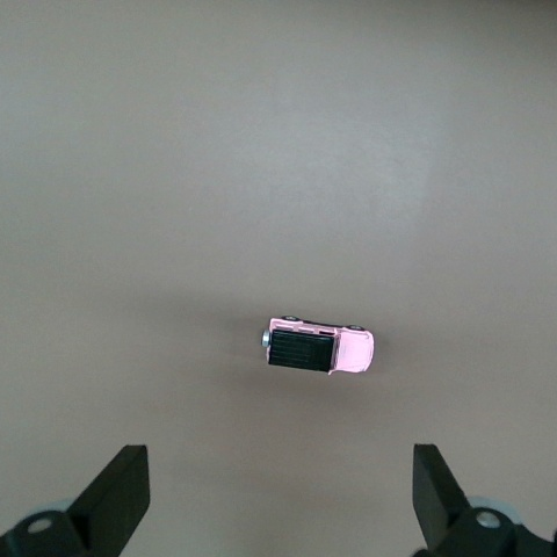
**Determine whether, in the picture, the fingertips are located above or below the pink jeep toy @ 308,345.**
In the picture, the fingertips are below the pink jeep toy @ 308,345.

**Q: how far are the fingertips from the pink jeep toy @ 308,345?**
The pink jeep toy @ 308,345 sits 34 cm from the gripper's fingertips.

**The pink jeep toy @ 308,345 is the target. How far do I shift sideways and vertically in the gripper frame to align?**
The sideways and vertical offset from the gripper's axis to the pink jeep toy @ 308,345 is 1 cm to the right and 4 cm down.

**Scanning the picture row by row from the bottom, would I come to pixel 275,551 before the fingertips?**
Yes.

